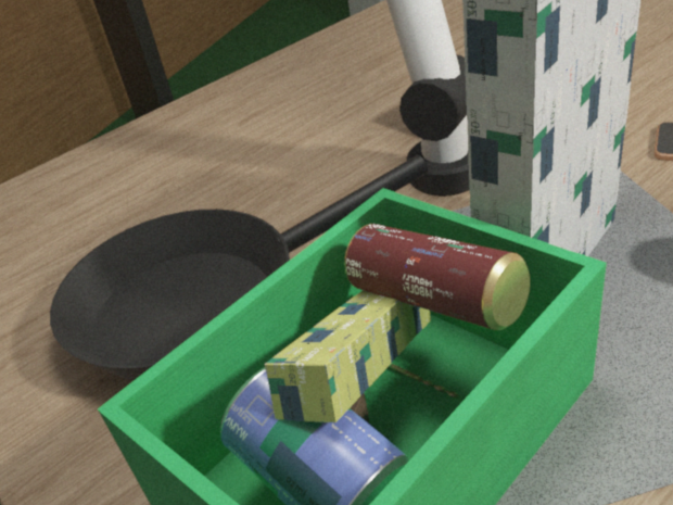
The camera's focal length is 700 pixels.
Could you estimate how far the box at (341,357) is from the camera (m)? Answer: approx. 0.432 m
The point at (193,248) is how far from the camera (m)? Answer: approx. 0.785 m
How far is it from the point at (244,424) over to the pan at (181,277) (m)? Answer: approx. 0.337 m
